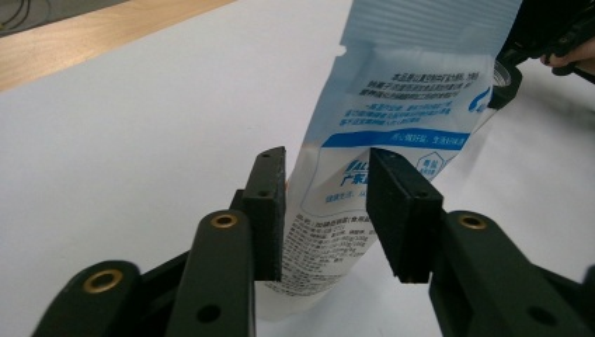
Which one's further back, point <376, 172> or point <274, 205>? Tell me briefly.
Measured from the camera, the farther of point <376, 172> and point <274, 205> is point <376, 172>.
Let me know the depth of point <512, 187>. (Unit: centimetres) Tell me briefly.
Point <512, 187> has a depth from the camera of 32.7cm.
Compute the depth of point <155, 32> in camera coordinates. (Unit: centimetres) Tell me briefly.
From the lens, point <155, 32> is about 33.4cm away.
In the actual world, point <512, 187> is how far from point <376, 172> in centimetres? Tell me briefly.
The distance of point <512, 187> from point <376, 172> is about 30.8cm.
What's the 3D distance point <181, 23> to point <529, 228> in centimetres? Tell me briefly.
Point <529, 228> lies at a distance from point <181, 23> of about 43.5cm.
farther from camera: point <181, 23> or point <83, 187>? Tell me briefly.
Of point <181, 23> and point <83, 187>, the camera is farther from point <181, 23>.
